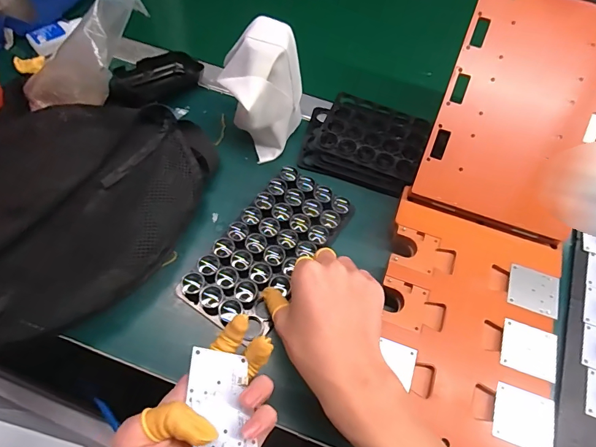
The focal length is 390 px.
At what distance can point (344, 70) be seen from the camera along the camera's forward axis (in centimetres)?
95.6

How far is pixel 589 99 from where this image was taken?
394 millimetres

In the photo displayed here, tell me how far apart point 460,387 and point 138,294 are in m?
0.30

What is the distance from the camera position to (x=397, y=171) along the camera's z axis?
456 mm

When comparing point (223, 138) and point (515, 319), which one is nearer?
point (515, 319)

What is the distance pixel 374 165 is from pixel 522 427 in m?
0.29

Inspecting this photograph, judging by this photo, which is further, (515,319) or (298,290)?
(515,319)

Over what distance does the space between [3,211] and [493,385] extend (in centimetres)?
47.3

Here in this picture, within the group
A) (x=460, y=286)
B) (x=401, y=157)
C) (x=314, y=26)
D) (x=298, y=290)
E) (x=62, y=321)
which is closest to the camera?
(x=298, y=290)

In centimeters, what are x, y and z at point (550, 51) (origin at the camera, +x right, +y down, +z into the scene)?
(25.4, -17.3, 40.2)

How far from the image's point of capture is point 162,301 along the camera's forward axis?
0.39 meters

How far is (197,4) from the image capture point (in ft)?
2.75

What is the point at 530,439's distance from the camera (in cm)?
31.3

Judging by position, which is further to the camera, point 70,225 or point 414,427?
point 70,225

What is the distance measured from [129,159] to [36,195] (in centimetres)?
9.5

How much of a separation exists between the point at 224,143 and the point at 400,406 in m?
0.35

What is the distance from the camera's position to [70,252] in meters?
0.37

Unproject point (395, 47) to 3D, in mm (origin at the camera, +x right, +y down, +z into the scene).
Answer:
(215, -389, 884)

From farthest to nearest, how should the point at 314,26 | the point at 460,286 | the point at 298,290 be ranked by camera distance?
the point at 314,26, the point at 460,286, the point at 298,290

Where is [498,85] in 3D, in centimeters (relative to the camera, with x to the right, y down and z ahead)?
(20.4, -13.9, 40.4)

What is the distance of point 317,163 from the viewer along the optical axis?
1.535 feet

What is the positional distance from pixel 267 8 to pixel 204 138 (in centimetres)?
56.5

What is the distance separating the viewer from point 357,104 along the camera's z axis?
1.646ft
